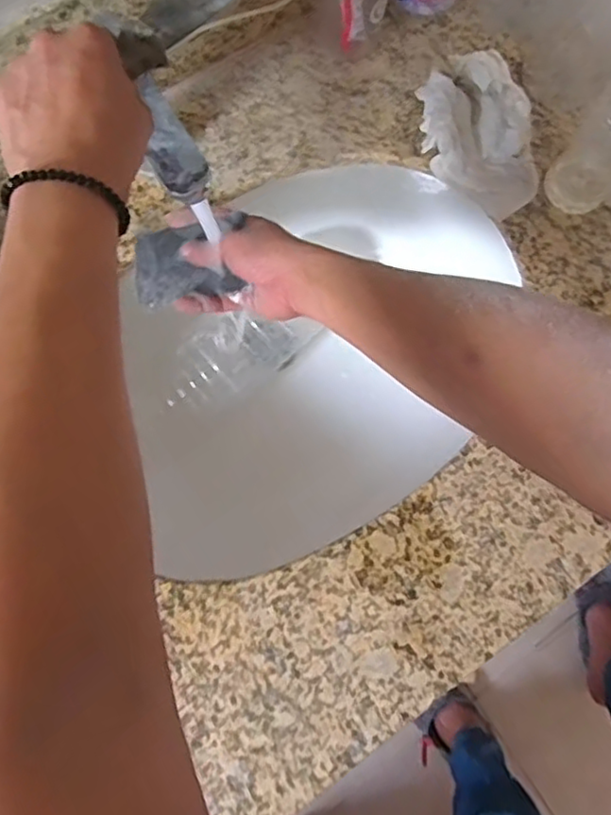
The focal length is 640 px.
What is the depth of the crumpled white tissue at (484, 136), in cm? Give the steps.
Endpoints: (480, 50), (498, 223)
Actual size ≈ 16.1 cm
Apparent size = √((498 - 480)² + (223 - 50)²) = 174 px
Depth = focal length · actual size / apparent size = 640 · 16.1 / 174 = 59.2 cm
